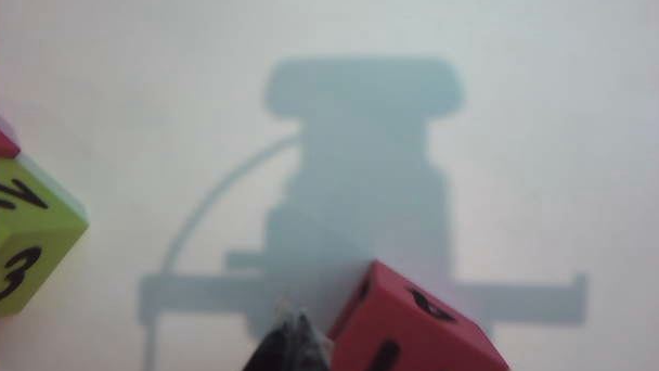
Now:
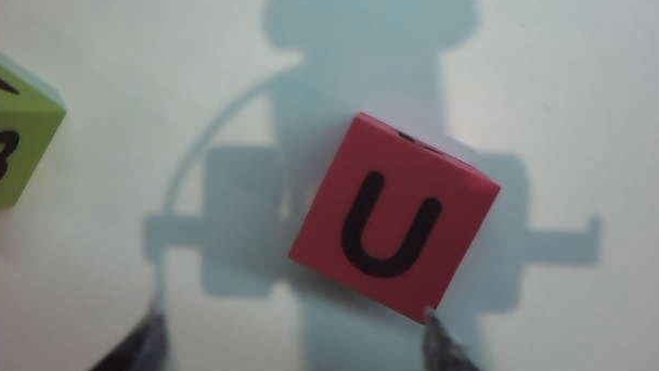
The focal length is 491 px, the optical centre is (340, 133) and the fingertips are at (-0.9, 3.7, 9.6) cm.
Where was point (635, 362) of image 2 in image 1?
out of view
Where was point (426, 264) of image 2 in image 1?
out of view
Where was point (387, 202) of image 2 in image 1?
out of view
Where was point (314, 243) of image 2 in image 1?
out of view
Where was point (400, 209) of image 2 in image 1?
out of view
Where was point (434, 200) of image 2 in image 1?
out of view
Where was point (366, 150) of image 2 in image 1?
[382, 316]
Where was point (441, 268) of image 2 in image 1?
out of view
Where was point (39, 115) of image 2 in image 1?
[62, 231]
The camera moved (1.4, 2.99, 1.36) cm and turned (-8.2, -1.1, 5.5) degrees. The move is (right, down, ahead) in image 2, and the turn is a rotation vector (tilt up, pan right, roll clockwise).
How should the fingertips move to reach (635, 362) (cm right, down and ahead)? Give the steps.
Match in image 1: out of view, so can't triangulate
Depth by eye ~ 20.1 cm
Right of the camera = (x - centre x) * depth / focal length = (635 - 340) * 20.1 / 491 = 12.1 cm
Down from the camera = (y - centre y) * depth / focal length = (362 - 133) * 20.1 / 491 = 9.4 cm
Offset = (right, down, depth) - fingertips = (12.1, 9.4, 20.1) - (-0.9, 3.7, 9.6) = (13.0, 5.7, 10.5) cm
Between the fingers? no
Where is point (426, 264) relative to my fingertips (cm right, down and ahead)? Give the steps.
Match in image 1: out of view, so can't triangulate
Depth by eye ~ 15.7 cm
Right of the camera = (x - centre x) * depth / focal length = (426 - 340) * 15.7 / 491 = 2.7 cm
Down from the camera = (y - centre y) * depth / focal length = (264 - 133) * 15.7 / 491 = 4.2 cm
Offset = (right, down, depth) - fingertips = (2.7, 4.2, 15.7) - (-0.9, 3.7, 9.6) = (3.6, 0.5, 6.1) cm
Between the fingers? no
